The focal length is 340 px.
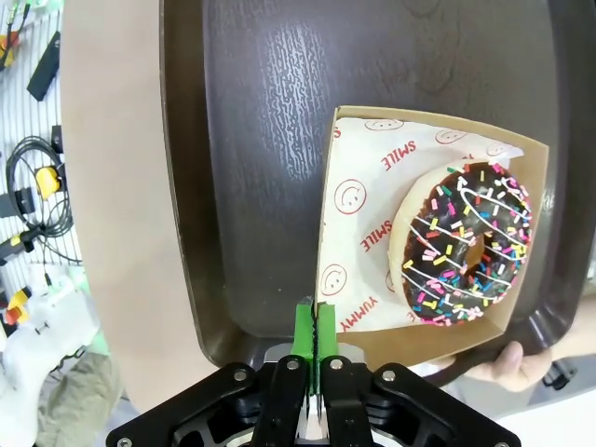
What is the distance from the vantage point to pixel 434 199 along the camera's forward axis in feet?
0.52

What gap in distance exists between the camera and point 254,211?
0.23 metres

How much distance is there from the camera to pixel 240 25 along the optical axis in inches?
7.50

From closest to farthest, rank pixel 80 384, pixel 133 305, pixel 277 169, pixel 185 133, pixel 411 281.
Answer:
pixel 411 281 < pixel 185 133 < pixel 277 169 < pixel 133 305 < pixel 80 384

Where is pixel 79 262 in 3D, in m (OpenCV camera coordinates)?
(-0.493, 0.069, 0.648)

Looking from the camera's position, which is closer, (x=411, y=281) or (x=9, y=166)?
(x=411, y=281)

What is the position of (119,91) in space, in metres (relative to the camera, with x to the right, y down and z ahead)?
(-0.249, -0.194, 0.396)

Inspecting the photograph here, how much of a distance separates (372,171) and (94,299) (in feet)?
1.74

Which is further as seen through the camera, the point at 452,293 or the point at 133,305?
the point at 133,305

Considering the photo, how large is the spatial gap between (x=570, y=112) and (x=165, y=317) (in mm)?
571

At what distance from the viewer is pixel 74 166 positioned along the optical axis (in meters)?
0.43

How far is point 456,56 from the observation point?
0.19 metres

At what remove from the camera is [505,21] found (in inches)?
7.00

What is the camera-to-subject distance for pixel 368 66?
19.9cm

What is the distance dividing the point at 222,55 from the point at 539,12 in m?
0.24

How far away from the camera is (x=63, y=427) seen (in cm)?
83.1

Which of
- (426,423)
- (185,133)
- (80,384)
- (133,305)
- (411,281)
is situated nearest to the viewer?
(426,423)

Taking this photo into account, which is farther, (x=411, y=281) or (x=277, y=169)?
(x=277, y=169)

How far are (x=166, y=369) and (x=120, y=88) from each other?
463mm

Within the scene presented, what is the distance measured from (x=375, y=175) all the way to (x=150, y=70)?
0.37 meters

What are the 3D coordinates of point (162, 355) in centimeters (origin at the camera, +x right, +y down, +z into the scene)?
(-23.5, 21.3, 52.3)

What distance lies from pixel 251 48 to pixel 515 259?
0.696 ft

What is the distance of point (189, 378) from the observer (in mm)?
535
